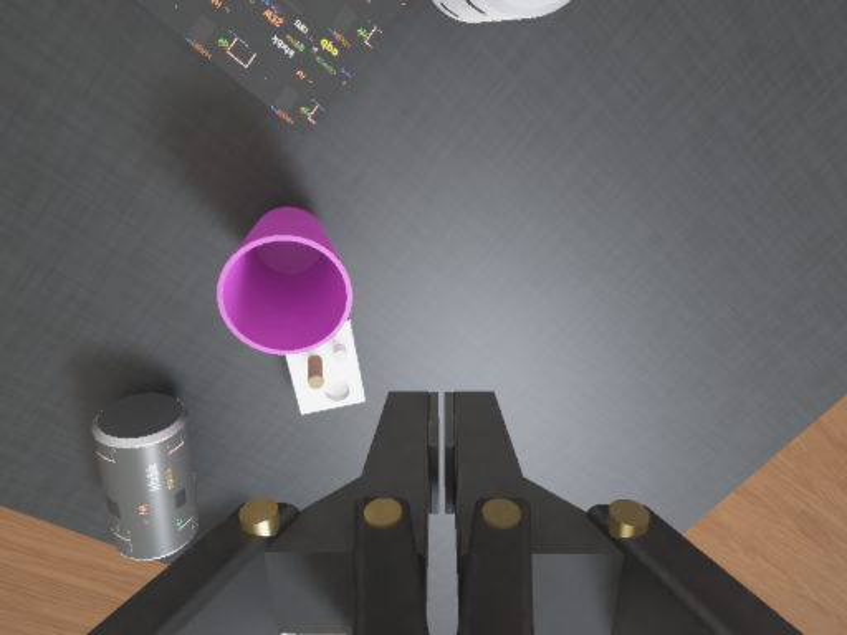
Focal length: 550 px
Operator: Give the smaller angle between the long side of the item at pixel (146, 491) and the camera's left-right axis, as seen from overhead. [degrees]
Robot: 84°
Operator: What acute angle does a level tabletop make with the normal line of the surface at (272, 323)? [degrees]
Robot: 7°
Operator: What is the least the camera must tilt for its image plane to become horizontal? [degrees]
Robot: 29°
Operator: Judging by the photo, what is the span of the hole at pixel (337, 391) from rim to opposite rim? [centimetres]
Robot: 2 centimetres
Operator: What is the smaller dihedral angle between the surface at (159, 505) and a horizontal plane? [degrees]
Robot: 24°
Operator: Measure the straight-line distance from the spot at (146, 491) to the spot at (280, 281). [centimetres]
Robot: 19 centimetres
